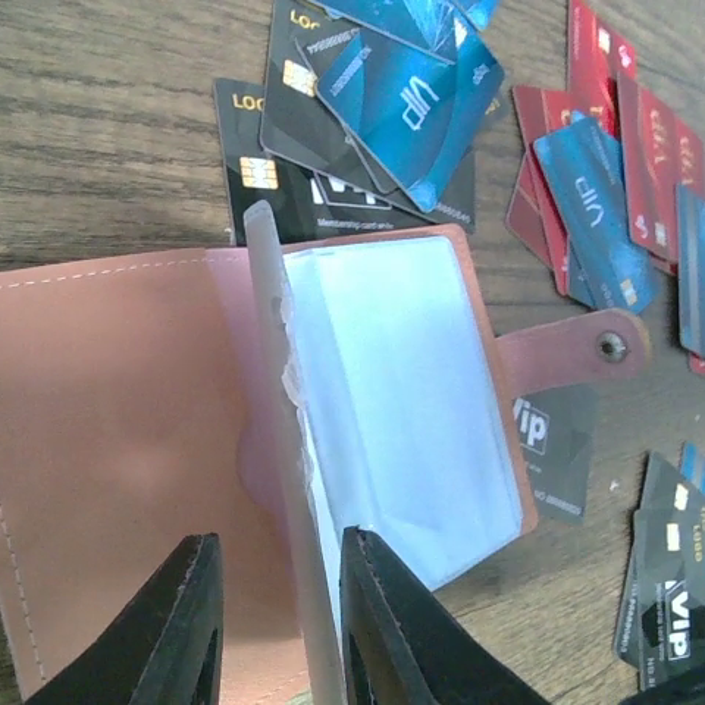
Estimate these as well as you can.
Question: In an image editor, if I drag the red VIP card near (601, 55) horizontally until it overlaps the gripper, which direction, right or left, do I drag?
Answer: Left

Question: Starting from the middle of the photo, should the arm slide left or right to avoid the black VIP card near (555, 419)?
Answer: Left

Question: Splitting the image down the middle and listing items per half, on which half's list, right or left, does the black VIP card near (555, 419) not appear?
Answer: Left

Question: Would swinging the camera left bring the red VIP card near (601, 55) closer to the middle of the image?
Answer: No

